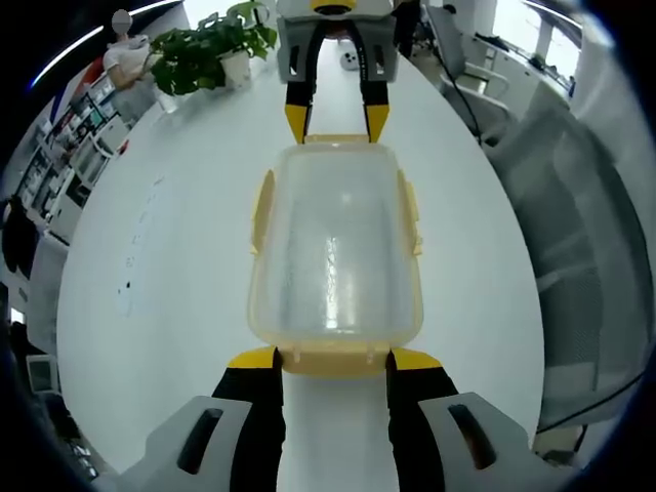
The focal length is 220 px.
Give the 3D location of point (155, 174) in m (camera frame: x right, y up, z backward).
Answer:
(-0.381, 0.155, -0.332)

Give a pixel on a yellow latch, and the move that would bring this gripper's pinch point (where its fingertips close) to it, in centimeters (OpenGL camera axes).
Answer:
[332, 359], offset (0.2, -0.6, 2.5)

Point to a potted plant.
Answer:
(210,51)

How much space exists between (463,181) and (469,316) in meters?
0.180

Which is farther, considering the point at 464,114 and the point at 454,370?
the point at 464,114

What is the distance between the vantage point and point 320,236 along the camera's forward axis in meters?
0.204

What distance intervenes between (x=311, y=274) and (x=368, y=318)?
0.062m

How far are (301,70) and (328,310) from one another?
0.666ft

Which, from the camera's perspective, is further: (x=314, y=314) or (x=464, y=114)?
(x=464, y=114)

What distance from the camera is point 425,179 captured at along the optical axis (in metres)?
0.258

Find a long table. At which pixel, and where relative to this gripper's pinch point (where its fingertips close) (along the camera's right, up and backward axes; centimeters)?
(153, 267), offset (-26.2, 2.1, -11.4)

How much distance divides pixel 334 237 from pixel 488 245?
0.606 feet

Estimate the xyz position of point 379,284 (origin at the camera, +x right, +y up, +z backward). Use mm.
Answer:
(40, -32, -181)

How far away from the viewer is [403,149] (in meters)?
0.284

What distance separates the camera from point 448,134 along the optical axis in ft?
0.979

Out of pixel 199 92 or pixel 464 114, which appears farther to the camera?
pixel 464 114

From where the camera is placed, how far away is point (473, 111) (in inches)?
23.14

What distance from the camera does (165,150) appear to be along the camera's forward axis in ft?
1.209

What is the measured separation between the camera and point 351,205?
214mm

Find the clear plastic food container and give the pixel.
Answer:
[336, 251]

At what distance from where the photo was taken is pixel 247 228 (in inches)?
9.75
